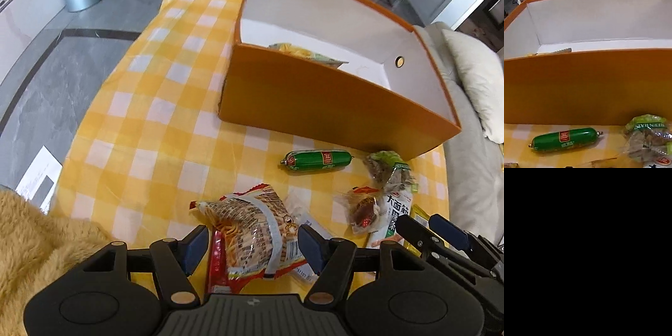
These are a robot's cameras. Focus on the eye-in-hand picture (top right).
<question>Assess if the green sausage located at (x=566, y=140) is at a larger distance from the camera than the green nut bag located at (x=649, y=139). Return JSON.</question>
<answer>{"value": true}</answer>
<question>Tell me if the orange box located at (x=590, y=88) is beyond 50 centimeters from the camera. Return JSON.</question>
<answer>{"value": false}</answer>
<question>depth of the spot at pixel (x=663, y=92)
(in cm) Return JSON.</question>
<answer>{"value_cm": 23.3}</answer>
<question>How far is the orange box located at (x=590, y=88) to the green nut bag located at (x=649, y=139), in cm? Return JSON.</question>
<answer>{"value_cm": 8.5}</answer>
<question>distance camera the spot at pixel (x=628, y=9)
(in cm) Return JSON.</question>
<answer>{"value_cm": 39.0}</answer>
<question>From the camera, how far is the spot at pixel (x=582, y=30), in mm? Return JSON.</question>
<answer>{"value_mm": 437}</answer>
